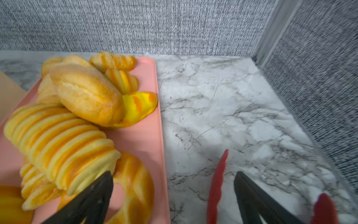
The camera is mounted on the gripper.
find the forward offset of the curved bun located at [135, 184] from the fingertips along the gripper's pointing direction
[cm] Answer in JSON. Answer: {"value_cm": 3.3}
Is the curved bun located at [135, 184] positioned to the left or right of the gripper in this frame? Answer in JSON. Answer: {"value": "left"}
